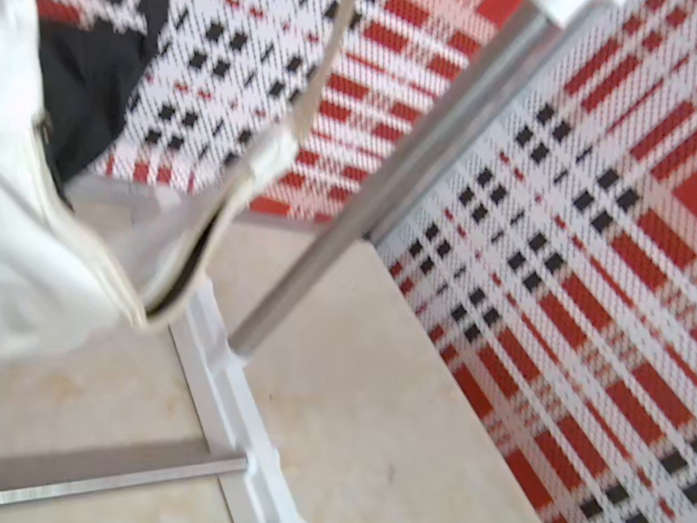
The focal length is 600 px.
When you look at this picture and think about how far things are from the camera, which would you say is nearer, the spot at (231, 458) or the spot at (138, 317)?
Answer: Closer: the spot at (138, 317)
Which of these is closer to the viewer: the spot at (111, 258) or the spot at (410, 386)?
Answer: the spot at (111, 258)
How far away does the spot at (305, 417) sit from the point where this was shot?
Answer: 22.9 inches, roughly.
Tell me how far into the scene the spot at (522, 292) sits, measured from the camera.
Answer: Its depth is about 32.8 inches.
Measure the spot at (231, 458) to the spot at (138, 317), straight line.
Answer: roughly 9.1 inches
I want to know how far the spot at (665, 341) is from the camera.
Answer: Estimated at 28.9 inches.
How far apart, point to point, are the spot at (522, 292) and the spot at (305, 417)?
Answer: Just about 14.6 inches.
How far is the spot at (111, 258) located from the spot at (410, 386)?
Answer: Estimated: 21.6 inches.
